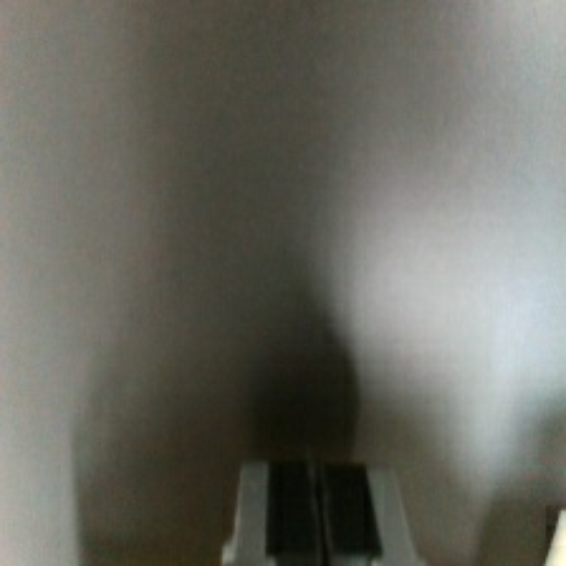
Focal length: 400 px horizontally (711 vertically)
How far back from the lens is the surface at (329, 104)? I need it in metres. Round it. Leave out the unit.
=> 0.07
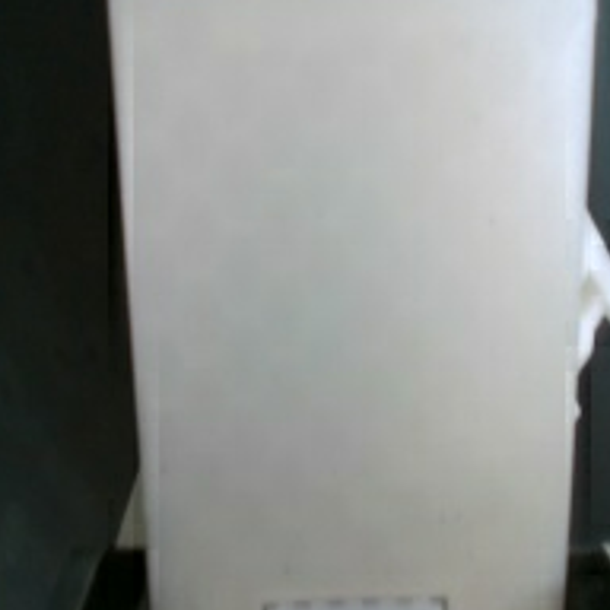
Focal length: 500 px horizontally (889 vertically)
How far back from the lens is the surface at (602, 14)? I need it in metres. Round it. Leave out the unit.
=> 0.22
